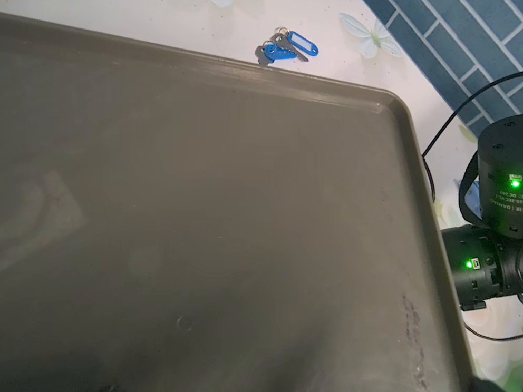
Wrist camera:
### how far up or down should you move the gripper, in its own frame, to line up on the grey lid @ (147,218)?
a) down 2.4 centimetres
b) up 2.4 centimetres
b

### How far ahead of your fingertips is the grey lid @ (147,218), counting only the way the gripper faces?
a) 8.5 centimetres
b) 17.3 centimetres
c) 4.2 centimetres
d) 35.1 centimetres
c

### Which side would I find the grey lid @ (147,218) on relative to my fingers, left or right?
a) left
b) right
a

